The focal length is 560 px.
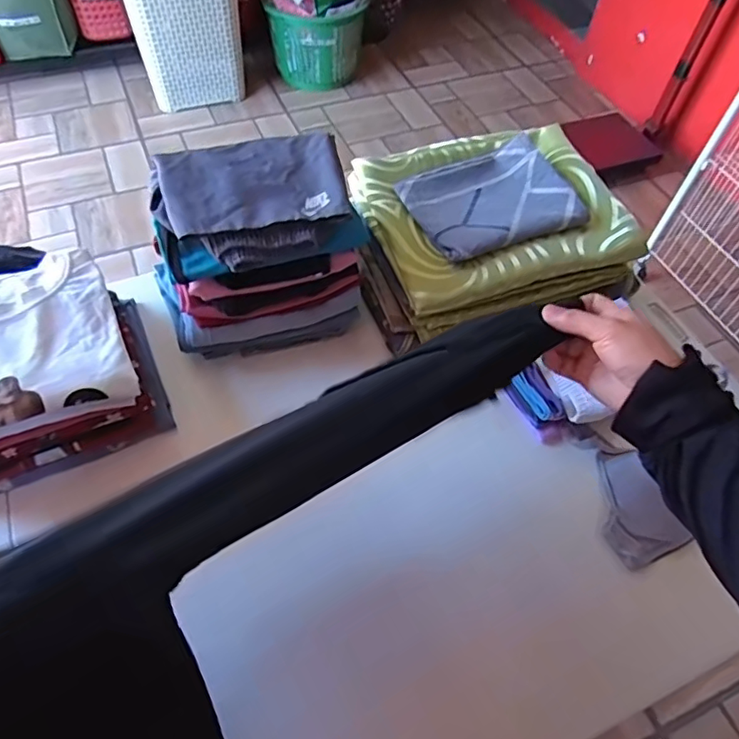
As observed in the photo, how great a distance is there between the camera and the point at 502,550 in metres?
0.828

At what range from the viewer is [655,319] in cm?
81.8

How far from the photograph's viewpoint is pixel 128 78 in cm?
243.6

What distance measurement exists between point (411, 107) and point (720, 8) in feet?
3.721

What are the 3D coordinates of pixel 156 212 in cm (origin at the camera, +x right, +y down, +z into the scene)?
(-23.4, -17.3, 61.3)

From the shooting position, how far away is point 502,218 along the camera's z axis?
2.410 feet

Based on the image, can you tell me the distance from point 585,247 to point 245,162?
44.5 cm

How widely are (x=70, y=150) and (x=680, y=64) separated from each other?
2.295 meters

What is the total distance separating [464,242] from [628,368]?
0.337m

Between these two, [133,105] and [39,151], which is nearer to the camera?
[39,151]

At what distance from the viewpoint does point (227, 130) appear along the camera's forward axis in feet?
7.633

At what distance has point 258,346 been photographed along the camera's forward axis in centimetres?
75.6

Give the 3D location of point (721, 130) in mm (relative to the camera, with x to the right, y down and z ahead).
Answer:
(933, -632, 1478)

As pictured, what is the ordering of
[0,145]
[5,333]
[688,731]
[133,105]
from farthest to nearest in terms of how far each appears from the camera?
[133,105] → [0,145] → [688,731] → [5,333]

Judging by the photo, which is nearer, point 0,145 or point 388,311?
point 388,311

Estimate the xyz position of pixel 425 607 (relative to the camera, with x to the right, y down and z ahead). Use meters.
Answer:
(0.084, 0.359, 0.842)

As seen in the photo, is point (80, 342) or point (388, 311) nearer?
point (80, 342)

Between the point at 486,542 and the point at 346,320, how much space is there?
39.4 centimetres

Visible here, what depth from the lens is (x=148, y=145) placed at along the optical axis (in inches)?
86.92

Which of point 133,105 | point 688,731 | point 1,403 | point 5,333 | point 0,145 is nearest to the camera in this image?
point 1,403

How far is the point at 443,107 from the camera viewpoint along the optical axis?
239.4 centimetres

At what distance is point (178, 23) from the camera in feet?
6.777

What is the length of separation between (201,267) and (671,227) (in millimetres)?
1691
